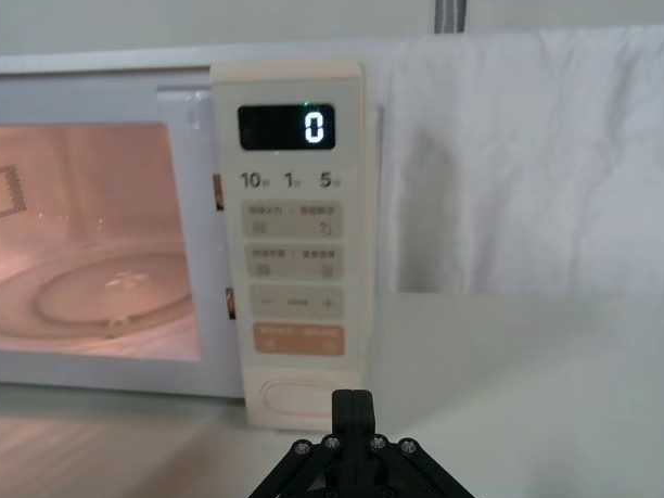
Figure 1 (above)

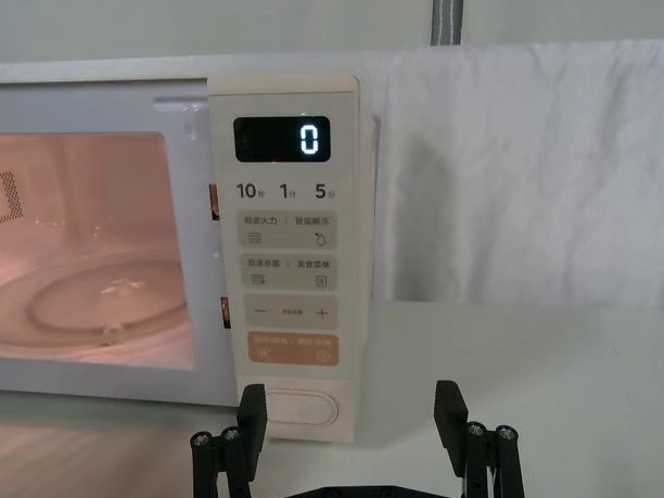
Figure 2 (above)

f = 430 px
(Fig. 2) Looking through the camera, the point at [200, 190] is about 246 mm away.
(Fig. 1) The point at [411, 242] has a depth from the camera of 601 mm.
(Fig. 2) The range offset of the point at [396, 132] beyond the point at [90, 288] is 97 mm.
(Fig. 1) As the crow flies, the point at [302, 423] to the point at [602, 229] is 486 mm.
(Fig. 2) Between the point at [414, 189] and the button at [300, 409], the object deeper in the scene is the point at [414, 189].
